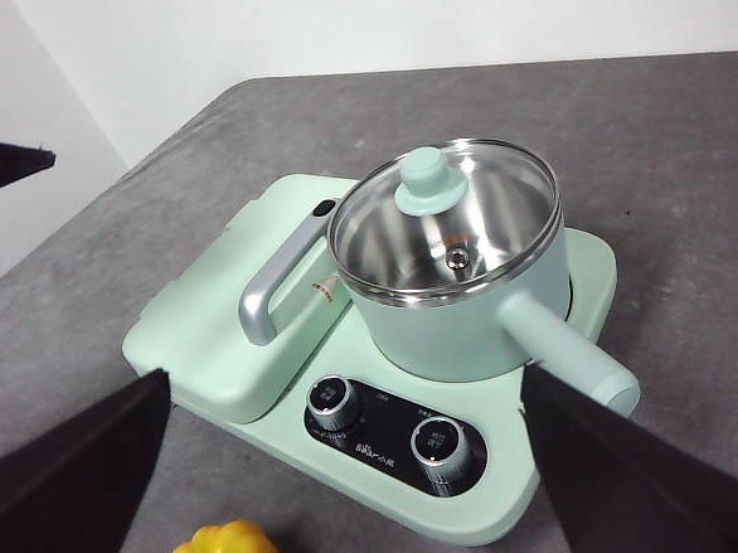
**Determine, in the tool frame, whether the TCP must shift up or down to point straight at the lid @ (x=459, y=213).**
down

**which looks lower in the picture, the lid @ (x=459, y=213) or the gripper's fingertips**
the gripper's fingertips

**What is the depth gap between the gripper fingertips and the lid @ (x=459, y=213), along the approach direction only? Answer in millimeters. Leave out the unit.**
260

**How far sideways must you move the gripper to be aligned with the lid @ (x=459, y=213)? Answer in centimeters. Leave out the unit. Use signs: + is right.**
7.6

